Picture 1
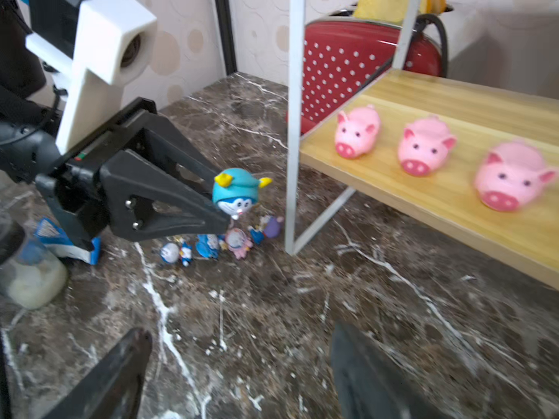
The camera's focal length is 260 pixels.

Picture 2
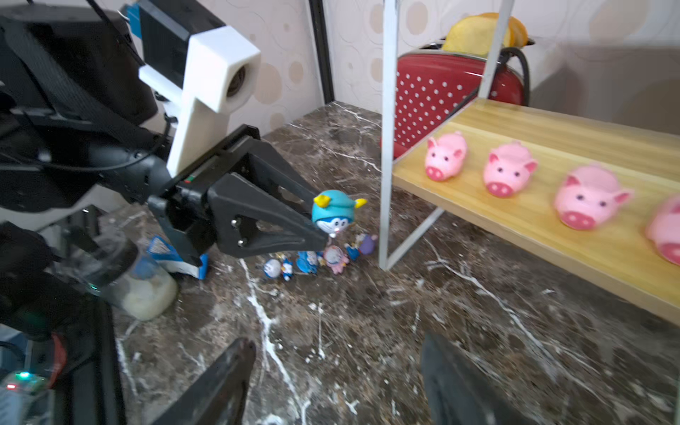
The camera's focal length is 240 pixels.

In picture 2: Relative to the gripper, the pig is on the right.
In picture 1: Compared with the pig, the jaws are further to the left in the image.
